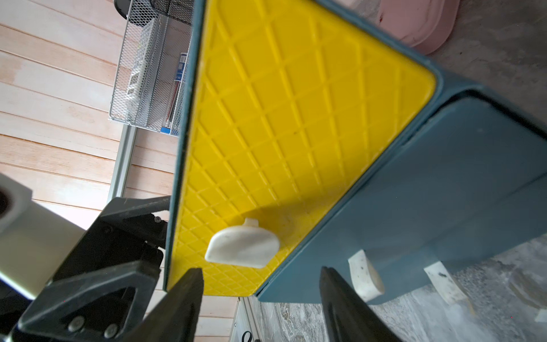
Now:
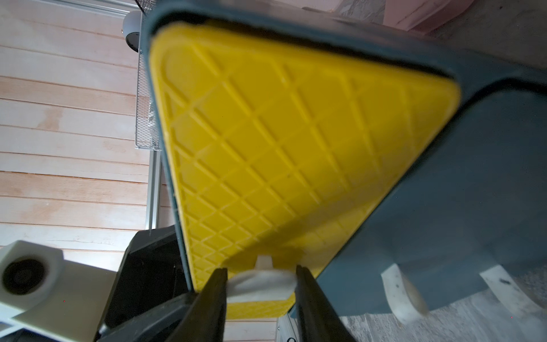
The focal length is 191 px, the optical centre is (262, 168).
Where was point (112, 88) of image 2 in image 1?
[88, 50]
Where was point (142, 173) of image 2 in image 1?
[110, 149]
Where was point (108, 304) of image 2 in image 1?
[69, 267]
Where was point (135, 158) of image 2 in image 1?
[104, 132]
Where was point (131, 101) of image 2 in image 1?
[109, 69]
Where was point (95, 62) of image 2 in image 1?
[72, 18]
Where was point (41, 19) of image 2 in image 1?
out of view
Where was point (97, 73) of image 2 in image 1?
[73, 30]
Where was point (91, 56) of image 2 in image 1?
[68, 10]
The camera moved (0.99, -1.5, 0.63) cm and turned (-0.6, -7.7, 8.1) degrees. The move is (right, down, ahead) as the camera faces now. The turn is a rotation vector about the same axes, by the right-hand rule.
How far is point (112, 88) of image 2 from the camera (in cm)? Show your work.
Same point in image 1: (88, 50)
Lens distortion: small, but non-square pixels can throw off triangulation
Depth ≈ 52.6 cm
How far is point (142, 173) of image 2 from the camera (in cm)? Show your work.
Same point in image 1: (110, 149)
Lens distortion: small
With the camera's turn undone = (110, 149) rotated by (0.6, 7.7, -8.1) degrees = (147, 167)
Shift in y = 167 − 173 = -6 px, too small to triangulate
Depth ≈ 56.1 cm
